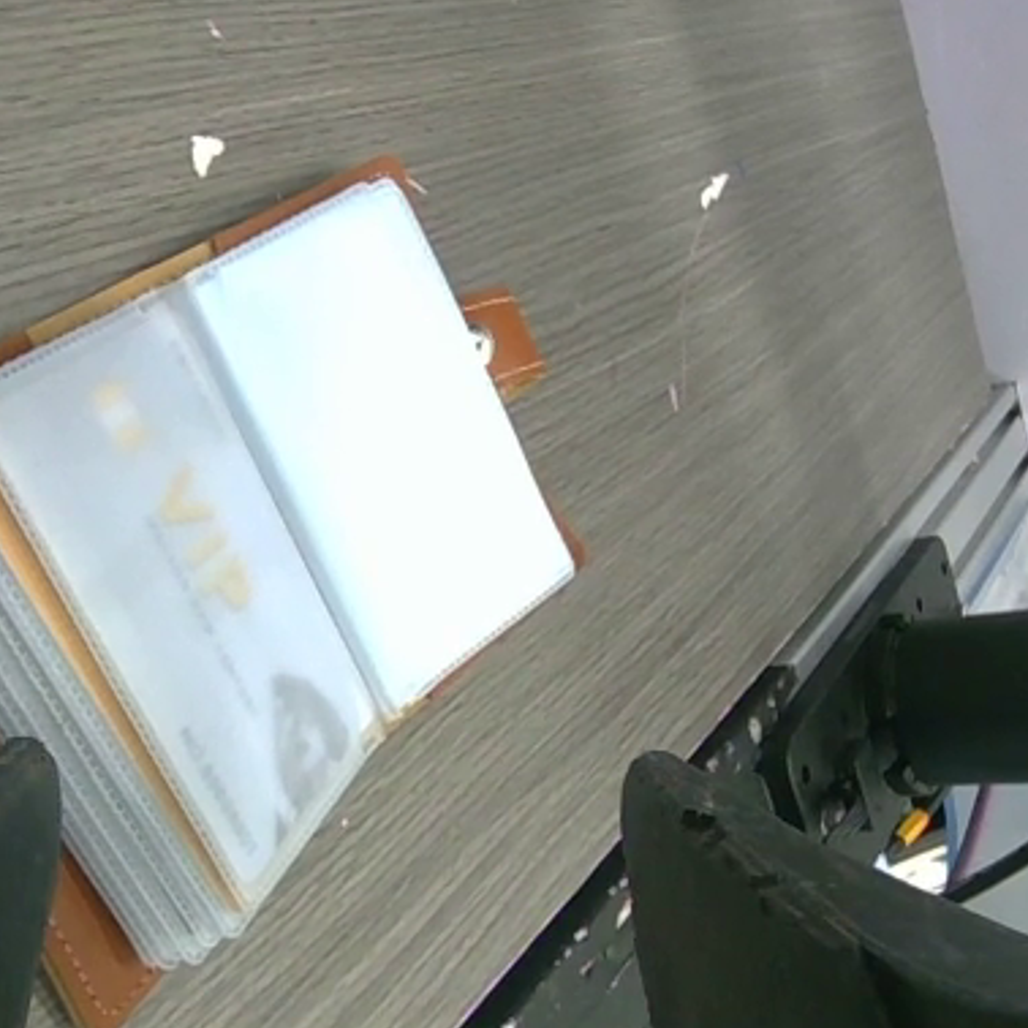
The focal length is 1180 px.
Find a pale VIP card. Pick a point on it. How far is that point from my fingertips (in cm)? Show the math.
Where the fingertips would meet: pixel (336, 774), depth ≈ 14.9 cm
Pale VIP card: pixel (104, 428), depth ≈ 18.4 cm
Ahead = object depth − fingertip depth = 18.4 − 14.9 = 3.5 cm
Right of the fingertips ≈ -3.7 cm
Down from the fingertips ≈ -5.0 cm
Straight-line distance = √(ahead² + right² + down²) = √(3.5² + (-3.7)² + (-5.0)²) = 7.1 cm
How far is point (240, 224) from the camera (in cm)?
22.3
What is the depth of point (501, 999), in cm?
27.3
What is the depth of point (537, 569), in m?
0.26
